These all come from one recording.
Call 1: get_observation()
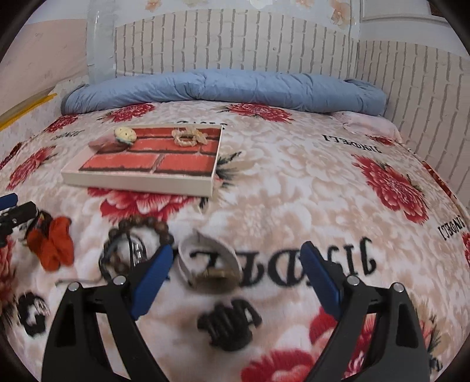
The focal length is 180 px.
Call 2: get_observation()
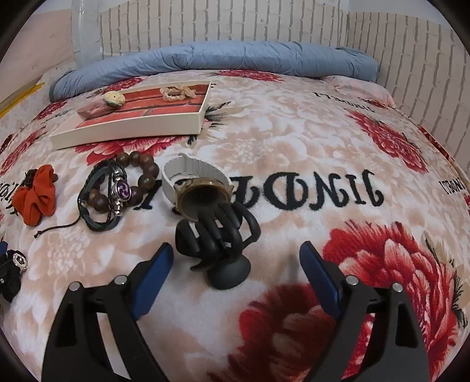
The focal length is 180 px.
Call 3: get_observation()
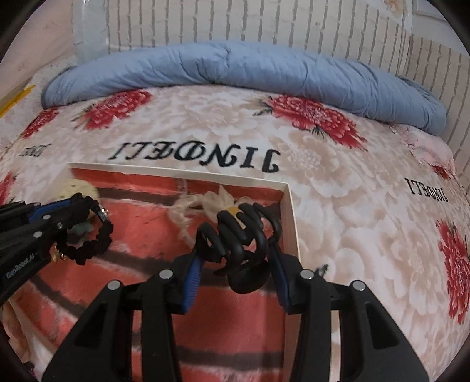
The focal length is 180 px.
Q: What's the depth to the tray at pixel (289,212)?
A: The depth of the tray at pixel (289,212) is 0.175 m.
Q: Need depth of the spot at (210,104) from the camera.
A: The camera is separated from the spot at (210,104) by 0.386 m.
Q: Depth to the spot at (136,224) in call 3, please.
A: The distance from the camera to the spot at (136,224) in call 3 is 0.176 m.
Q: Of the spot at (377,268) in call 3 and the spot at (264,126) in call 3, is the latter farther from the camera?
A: Yes.
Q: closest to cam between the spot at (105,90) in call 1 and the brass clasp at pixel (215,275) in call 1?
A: The spot at (105,90) in call 1 and the brass clasp at pixel (215,275) in call 1 differ in depth, and the closer of them is the brass clasp at pixel (215,275) in call 1.
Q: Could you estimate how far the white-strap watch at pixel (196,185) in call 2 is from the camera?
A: Looking through the camera, the white-strap watch at pixel (196,185) in call 2 is about 0.133 m away.
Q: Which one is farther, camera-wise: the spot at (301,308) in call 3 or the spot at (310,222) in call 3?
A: Of the spot at (301,308) in call 3 and the spot at (310,222) in call 3, the one farther from the camera is the spot at (310,222) in call 3.
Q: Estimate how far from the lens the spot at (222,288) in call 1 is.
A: The spot at (222,288) in call 1 lies at roughly 0.166 m from the camera.
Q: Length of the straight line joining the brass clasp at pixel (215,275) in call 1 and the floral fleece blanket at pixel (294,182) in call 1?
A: Measured in 3D, the distance from the brass clasp at pixel (215,275) in call 1 to the floral fleece blanket at pixel (294,182) in call 1 is 0.222 m.
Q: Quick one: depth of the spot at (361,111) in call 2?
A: In camera coordinates, the spot at (361,111) in call 2 has a depth of 0.445 m.
